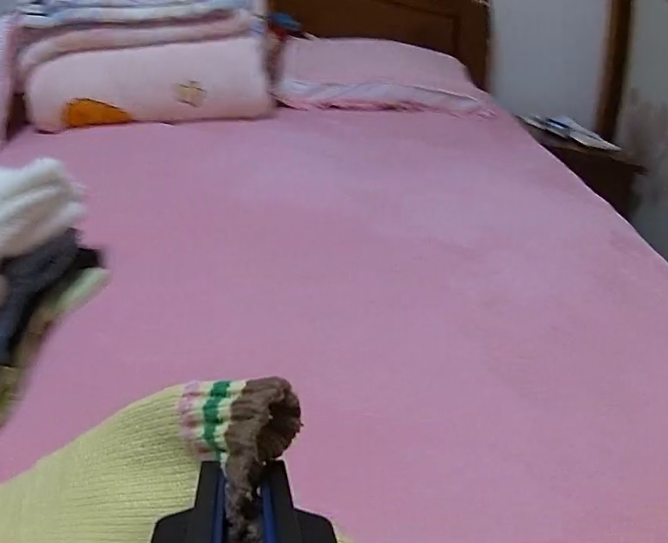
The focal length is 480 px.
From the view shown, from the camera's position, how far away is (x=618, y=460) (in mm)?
322

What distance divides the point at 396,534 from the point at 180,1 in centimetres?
112.5

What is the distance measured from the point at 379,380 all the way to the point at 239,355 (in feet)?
0.395

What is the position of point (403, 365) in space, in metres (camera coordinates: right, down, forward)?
(0.061, 0.079, 0.405)

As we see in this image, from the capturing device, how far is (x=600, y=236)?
708 millimetres

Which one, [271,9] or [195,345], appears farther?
[271,9]

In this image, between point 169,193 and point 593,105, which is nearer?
point 169,193

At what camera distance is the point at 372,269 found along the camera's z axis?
539mm

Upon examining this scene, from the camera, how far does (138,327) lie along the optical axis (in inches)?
16.50

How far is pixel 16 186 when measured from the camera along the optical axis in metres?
0.366

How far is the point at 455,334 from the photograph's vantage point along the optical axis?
44.8 cm

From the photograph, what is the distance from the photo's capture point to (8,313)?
0.334m

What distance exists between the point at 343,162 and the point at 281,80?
22.94 inches

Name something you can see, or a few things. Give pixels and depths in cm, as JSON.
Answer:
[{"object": "nightstand", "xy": [586, 156], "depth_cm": 141.2}, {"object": "wooden headboard", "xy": [395, 1], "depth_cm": 146.0}, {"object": "pillow", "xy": [379, 87], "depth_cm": 128.8}]

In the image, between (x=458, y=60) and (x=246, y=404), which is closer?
(x=246, y=404)

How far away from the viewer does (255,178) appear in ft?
2.510

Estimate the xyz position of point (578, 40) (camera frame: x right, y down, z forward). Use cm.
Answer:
(103.2, -96.9, 160.5)

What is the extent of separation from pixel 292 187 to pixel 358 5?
108.2 centimetres
